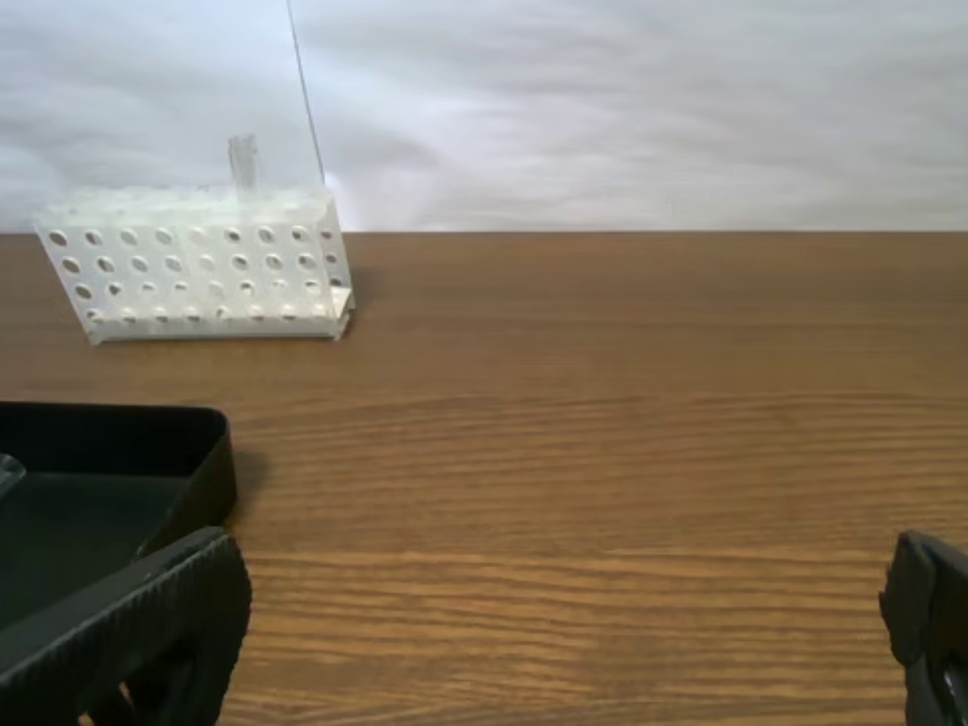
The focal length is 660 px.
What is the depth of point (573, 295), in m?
0.519
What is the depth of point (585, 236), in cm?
61.0
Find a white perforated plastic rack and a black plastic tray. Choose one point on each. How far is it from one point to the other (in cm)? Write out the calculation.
White perforated plastic rack: pixel (188, 263), depth ≈ 43.4 cm
Black plastic tray: pixel (130, 480), depth ≈ 34.3 cm
Difference in the image plane ≈ 13.1 cm
Depth difference = 43.4 - 34.3 = 9.1 cm
Total distance = √(difference in the image plane² + depth difference²) = √(13.1² + 9.1²) = 16.0 cm
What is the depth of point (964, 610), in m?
0.076
